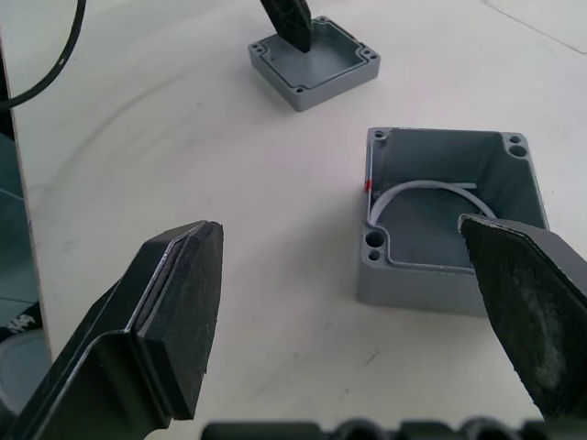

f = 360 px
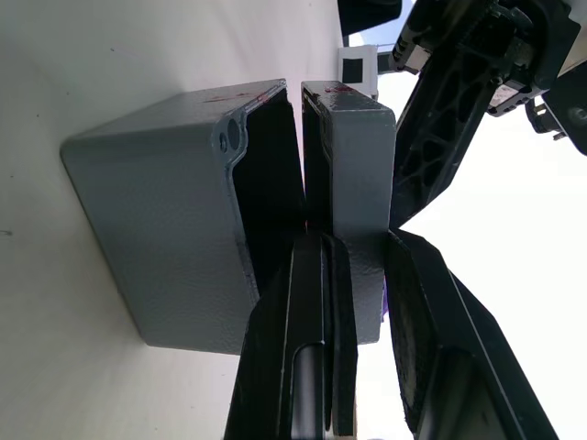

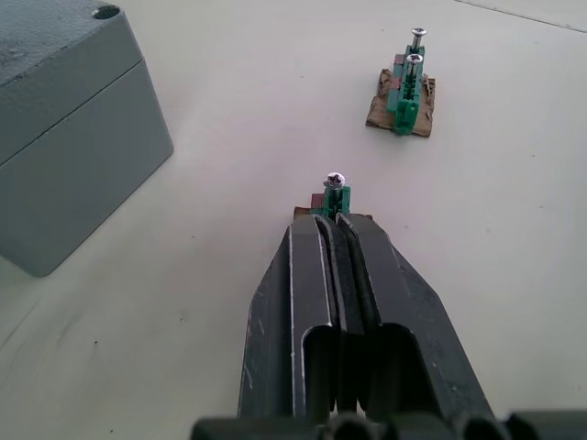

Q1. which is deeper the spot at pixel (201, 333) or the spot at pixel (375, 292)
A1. the spot at pixel (201, 333)

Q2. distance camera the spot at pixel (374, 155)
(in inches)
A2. 5.6 inches

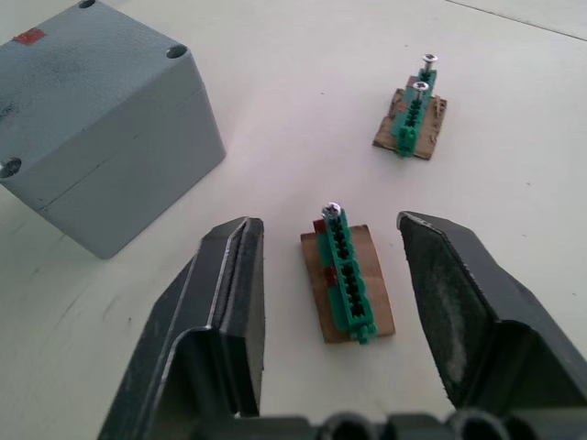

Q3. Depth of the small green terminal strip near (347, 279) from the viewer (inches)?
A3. 4.8 inches

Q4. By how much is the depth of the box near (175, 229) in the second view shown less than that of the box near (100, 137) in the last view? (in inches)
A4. 1.4 inches

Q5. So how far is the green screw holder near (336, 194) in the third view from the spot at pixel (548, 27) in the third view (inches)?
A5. 7.2 inches

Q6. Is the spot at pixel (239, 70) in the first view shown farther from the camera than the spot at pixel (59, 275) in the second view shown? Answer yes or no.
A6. yes

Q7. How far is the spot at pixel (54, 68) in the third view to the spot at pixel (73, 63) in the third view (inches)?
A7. 0.2 inches

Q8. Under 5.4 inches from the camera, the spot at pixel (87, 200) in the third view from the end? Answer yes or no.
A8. yes

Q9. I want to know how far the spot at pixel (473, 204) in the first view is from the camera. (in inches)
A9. 7.4 inches

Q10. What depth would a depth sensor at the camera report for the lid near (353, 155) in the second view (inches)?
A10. 3.3 inches

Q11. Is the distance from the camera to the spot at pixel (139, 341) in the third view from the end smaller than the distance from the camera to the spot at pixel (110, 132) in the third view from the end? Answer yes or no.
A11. no

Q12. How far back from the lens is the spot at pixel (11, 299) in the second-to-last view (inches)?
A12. 4.3 inches

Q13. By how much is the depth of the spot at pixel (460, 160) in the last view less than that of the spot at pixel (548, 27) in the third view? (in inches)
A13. 1.6 inches

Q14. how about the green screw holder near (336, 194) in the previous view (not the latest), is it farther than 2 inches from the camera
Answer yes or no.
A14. yes

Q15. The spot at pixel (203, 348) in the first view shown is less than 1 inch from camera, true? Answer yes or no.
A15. no

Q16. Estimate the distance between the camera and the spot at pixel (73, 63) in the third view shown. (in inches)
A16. 3.8 inches

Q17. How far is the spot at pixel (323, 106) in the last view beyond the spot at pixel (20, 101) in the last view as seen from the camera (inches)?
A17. 2.3 inches

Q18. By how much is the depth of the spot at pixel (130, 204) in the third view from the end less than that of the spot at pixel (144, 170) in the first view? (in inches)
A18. 5.8 inches

